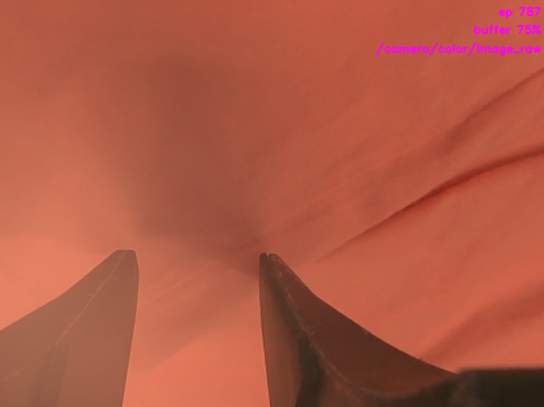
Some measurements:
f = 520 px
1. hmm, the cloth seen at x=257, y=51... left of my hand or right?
right
